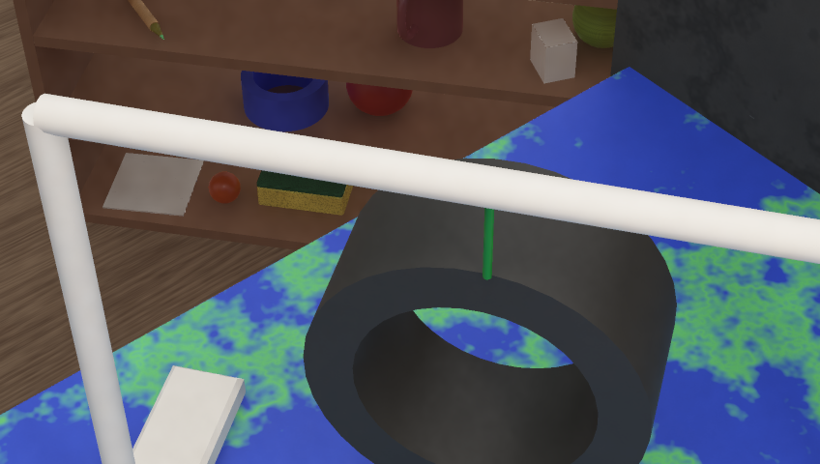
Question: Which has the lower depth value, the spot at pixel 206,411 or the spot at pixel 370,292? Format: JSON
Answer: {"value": "spot at pixel 370,292"}

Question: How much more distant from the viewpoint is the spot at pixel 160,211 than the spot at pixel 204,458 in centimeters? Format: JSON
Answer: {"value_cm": 144.3}

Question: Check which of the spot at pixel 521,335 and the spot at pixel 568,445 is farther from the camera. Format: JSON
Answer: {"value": "spot at pixel 521,335"}

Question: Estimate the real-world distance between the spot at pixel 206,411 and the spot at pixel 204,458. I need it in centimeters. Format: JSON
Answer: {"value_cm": 2.3}

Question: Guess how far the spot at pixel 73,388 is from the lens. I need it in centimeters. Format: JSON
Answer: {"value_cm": 64.4}

